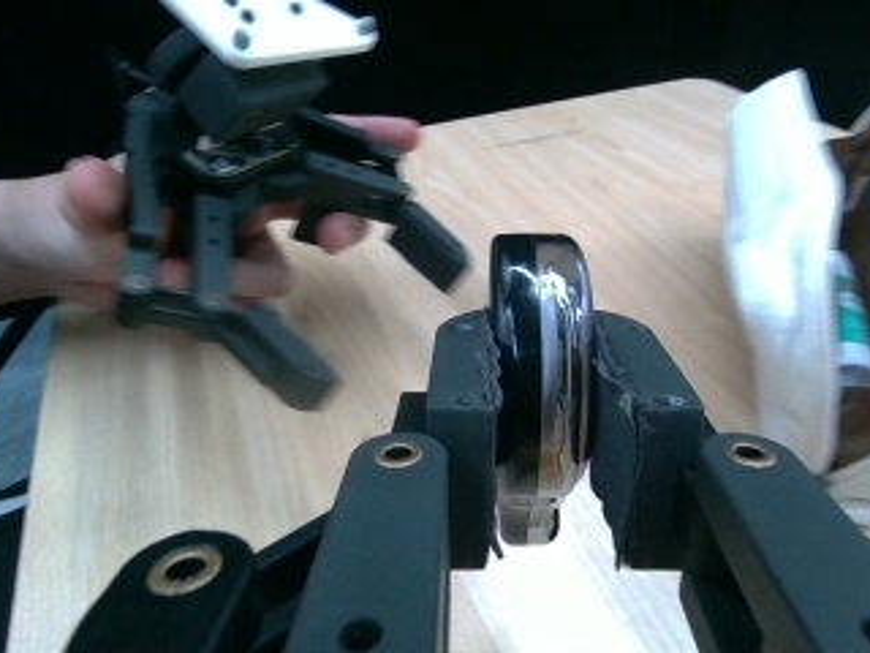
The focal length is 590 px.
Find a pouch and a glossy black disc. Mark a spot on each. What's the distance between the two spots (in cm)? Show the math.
Pouch: at (787, 273), depth ≈ 17.7 cm
Glossy black disc: at (539, 327), depth ≈ 9.2 cm
Gap in the image plane ≈ 8.3 cm
Depth gap = 17.7 - 9.2 = 8.5 cm
Straight-line distance = √(gap in the image plane² + depth gap²) = √(8.3² + 8.5²) = 11.9 cm
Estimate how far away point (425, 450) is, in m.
0.070
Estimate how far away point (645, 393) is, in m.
0.078
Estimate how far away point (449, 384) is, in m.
0.080
